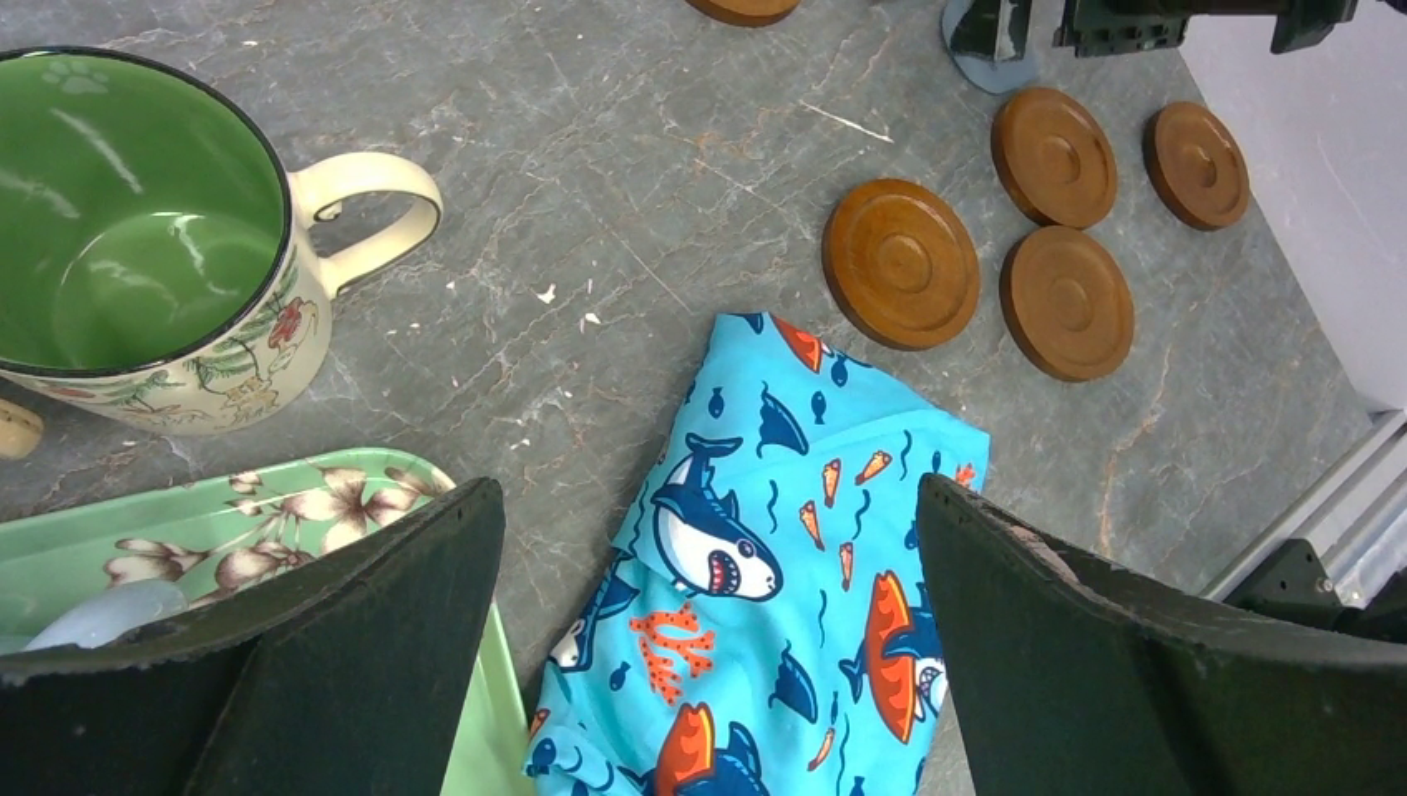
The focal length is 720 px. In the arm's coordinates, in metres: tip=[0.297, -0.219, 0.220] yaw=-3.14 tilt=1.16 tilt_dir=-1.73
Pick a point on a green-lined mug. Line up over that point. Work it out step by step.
Green-lined mug: pixel (133, 249)
Where the gripper would land: (554, 544)
Gap right in the image ≈ -0.177 m
Gap up in the image ≈ 0.110 m
Image right, in the arm's axes = (cos(yaw), sin(yaw)) = (cos(-3.14), sin(-3.14)) = (-1.000, -0.002)
Image up, in the arm's axes = (-sin(yaw), cos(yaw)) = (0.002, -1.000)
Move = gap right · image right + gap up · image up = -0.177 · (-1.000, -0.002) + 0.110 · (0.002, -1.000) = (0.177, -0.110) m
Target = tip + move = (0.297, -0.219) + (0.177, -0.110) = (0.474, -0.329) m
Distance to move = √(0.177² + (-0.110)²) = 0.208 m
Lined up before moving (within 0.02 m)? 0.208 ≥ 0.02, so no
